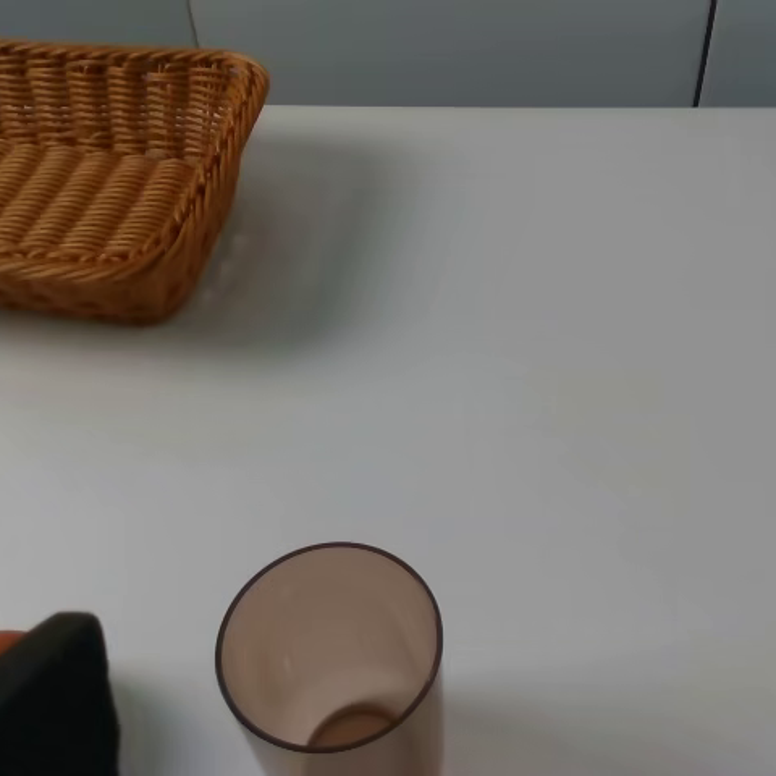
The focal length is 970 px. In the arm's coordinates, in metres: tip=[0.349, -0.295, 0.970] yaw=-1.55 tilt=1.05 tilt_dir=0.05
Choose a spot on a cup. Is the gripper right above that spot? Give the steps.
Cup: pixel (328, 660)
Going straight down, the gripper lands: below the image
Offset right in the image ≈ -0.060 m
Offset up in the image ≈ 0.090 m
Image right, in the arm's axes = (cos(yaw), sin(yaw)) = (cos(-1.55), sin(-1.55)) = (0.021, -1.000)
Image up, in the arm's axes = (-sin(yaw), cos(yaw)) = (1.000, 0.021)
Move = offset right × image right + offset up × image up = -0.060 × (0.021, -1.000) + 0.090 × (1.000, 0.021) = (0.089, 0.062) m
Target = tip + move = (0.349, -0.295) + (0.089, 0.062) = (0.438, -0.233) m
Distance to move = √(0.089² + 0.062²) = 0.108 m
Lined up (within 0.02 m)? 0.108 ≥ 0.02, so no
